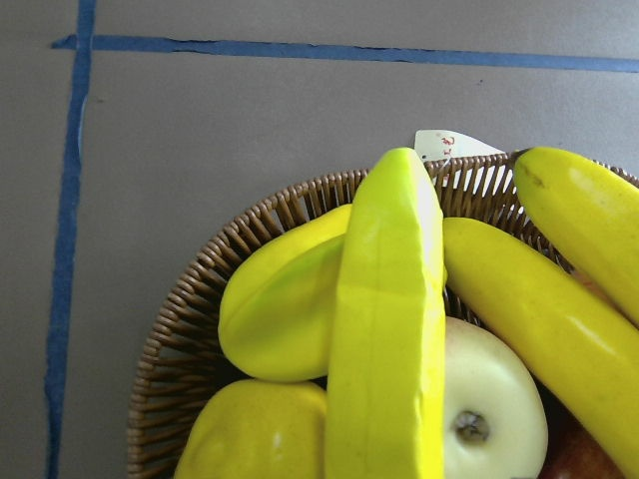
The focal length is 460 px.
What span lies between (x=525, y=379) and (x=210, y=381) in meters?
0.13

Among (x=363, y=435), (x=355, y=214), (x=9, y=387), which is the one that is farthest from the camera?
(x=9, y=387)

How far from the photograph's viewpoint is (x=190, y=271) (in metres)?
0.20

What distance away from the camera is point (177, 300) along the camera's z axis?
0.20 meters

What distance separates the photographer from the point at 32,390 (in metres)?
0.22

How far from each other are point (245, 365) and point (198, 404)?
3.9cm

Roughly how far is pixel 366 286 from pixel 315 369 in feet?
0.15

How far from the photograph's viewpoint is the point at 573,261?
0.629ft

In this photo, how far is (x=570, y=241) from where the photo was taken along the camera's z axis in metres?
0.19

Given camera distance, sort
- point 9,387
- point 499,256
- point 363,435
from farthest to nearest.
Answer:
point 9,387, point 499,256, point 363,435

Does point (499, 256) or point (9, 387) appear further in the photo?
point (9, 387)

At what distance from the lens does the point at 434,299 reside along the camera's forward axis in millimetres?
148

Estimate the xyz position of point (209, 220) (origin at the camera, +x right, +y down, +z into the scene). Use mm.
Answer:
(-61, -10, 253)

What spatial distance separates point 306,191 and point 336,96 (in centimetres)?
9.4

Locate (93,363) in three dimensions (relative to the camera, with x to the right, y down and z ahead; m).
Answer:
(-0.112, 0.062, 0.228)

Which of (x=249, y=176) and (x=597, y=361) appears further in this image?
(x=249, y=176)

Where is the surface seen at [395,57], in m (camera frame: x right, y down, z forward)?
(0.048, -0.116, 0.295)

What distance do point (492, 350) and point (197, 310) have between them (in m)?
0.13

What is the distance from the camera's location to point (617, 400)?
0.532ft

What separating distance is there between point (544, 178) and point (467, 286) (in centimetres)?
5.6

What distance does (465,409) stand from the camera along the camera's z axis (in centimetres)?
16.8

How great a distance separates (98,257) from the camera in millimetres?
240

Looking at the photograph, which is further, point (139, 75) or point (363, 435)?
point (139, 75)
